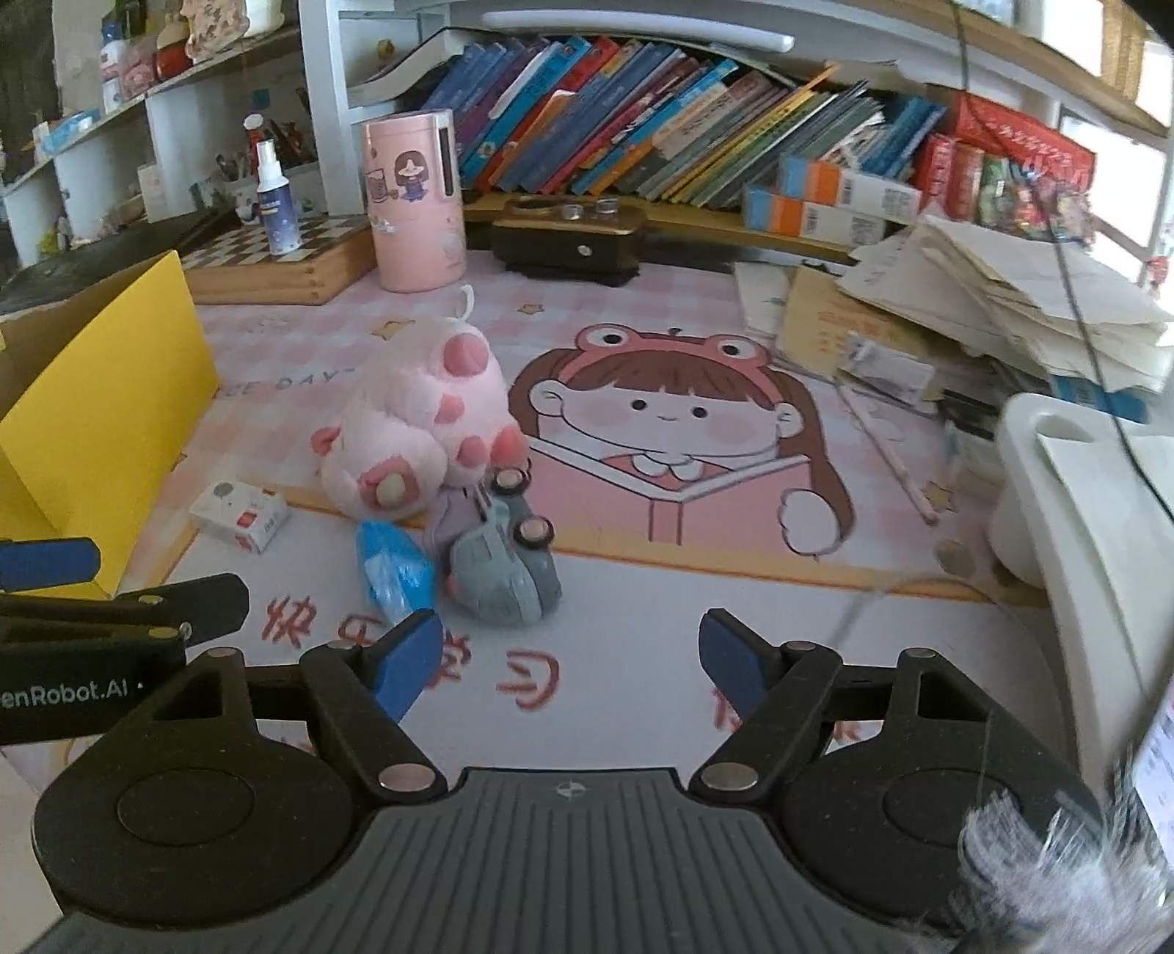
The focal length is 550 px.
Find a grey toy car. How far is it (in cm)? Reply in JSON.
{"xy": [486, 541], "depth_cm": 20.0}
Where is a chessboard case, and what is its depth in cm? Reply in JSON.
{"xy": [234, 269], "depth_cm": 44.3}
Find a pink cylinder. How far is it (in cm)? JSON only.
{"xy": [409, 150], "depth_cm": 36.6}
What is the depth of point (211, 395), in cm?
34.6
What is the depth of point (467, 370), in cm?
23.5
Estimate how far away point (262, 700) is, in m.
0.076
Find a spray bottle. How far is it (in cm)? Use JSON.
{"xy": [279, 213], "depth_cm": 41.2}
